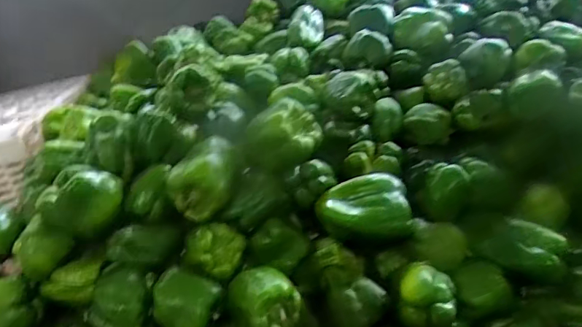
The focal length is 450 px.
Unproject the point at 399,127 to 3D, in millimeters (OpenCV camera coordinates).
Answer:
(168, -56, 701)

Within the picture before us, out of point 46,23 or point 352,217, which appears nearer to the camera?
point 352,217

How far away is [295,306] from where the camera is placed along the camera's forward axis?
528mm

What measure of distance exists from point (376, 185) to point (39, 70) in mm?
1115

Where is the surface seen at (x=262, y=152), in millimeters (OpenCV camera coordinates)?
(-37, -14, 598)

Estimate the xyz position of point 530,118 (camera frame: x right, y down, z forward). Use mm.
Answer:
(367, -69, 690)

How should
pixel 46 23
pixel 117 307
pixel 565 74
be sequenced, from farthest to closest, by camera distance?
1. pixel 46 23
2. pixel 565 74
3. pixel 117 307

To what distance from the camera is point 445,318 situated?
1.708 feet

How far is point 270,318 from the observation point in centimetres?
50.8

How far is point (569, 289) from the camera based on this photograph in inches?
22.88

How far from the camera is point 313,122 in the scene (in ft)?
2.14

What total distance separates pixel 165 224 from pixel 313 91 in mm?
308

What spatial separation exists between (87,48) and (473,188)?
3.809 ft

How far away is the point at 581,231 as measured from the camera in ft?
2.18

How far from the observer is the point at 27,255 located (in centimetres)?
54.6

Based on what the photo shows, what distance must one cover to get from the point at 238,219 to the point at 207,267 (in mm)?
72

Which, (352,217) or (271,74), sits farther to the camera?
(271,74)

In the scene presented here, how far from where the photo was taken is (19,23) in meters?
1.23

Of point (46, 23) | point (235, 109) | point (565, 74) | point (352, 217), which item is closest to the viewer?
point (352, 217)

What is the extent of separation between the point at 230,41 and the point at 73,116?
0.36 metres

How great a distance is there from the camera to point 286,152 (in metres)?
0.60

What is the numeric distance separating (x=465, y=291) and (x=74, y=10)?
1.24 metres

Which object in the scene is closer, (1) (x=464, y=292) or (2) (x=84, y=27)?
(1) (x=464, y=292)
